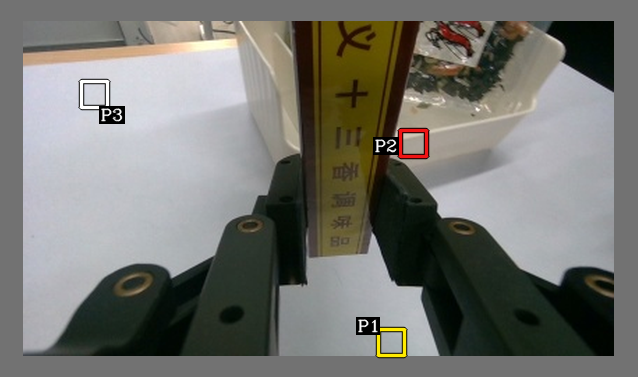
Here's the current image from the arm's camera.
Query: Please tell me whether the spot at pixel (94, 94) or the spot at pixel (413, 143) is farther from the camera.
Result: spot at pixel (94, 94)
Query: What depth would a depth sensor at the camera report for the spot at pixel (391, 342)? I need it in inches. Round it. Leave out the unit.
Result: 7
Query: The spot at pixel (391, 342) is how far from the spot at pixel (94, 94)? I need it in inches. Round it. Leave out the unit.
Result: 12
